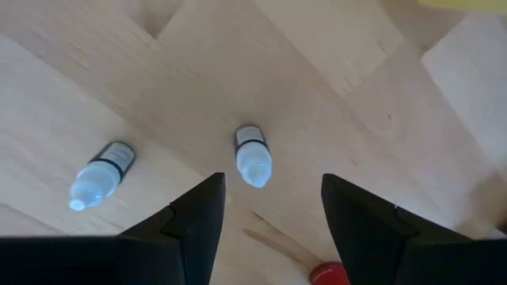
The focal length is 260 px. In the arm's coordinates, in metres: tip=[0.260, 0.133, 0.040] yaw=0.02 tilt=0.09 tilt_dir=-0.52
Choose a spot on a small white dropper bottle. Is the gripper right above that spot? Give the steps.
Small white dropper bottle: at (253, 155)
Where the gripper would land: (272, 169)
Offset right in the image ≈ -0.009 m
Offset up in the image ≈ 0.005 m
Image right, in the arm's axes = (cos(yaw), sin(yaw)) = (cos(0.02), sin(0.02)) = (1.000, 0.020)
Image up, in the arm's axes = (-sin(yaw), cos(yaw)) = (-0.020, 1.000)
Move = offset right × image right + offset up × image up = -0.009 × (1.000, 0.020) + 0.005 × (-0.020, 1.000) = (-0.009, 0.005) m
New position = tip + move = (0.260, 0.133) + (-0.009, 0.005) = (0.251, 0.138) m
Length of the move = √((-0.009)² + 0.005²) = 0.010 m
Lined up (within 0.02 m)? 0.010 < 0.02, so yes
